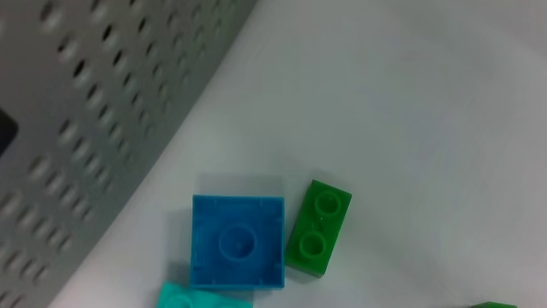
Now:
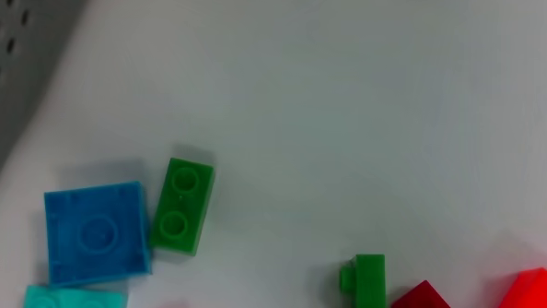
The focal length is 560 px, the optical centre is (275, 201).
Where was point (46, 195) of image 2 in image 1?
[194, 196]
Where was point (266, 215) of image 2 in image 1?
[394, 249]
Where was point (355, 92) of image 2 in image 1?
[490, 145]
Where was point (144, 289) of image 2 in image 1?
[269, 303]
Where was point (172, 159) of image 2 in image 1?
[314, 182]
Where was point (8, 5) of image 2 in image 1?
[212, 12]
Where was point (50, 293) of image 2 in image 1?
[187, 293]
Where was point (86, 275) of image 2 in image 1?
[223, 280]
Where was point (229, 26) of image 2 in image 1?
[376, 64]
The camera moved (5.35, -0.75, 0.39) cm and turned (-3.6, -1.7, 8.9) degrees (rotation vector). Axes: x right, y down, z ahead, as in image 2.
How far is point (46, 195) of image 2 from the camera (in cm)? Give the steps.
In image 1: (194, 196)
Lens distortion: small
Corrected for the turn = (194, 196) rotated by (3.6, 1.7, -8.9) degrees = (208, 172)
Shift in x = 208 − 46 = 162 px
Pixels from centre = 208 − 275 = -67 px
Depth = (focal length × move right − pixels from centre × move ahead) / shift = (560 × 5.35 − (-67) × 0.39) / 162 = (2996 − (-26.13)) / 162 = 3022.13 / 162 = 18.7 cm
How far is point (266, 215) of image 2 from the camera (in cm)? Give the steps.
In image 1: (394, 249)
Lens distortion: small
Corrected for the turn = (394, 249) rotated by (3.6, 1.7, -8.9) degrees = (414, 194)
Shift in x = 414 − 266 = 148 px
Pixels from centre = 414 − 275 = 139 px
Depth = (focal length × move right − pixels from centre × move ahead) / shift = (560 × 5.35 − 139 × 0.39) / 148 = (2996 − 54.21) / 148 = 2941.79 / 148 = 19.9 cm
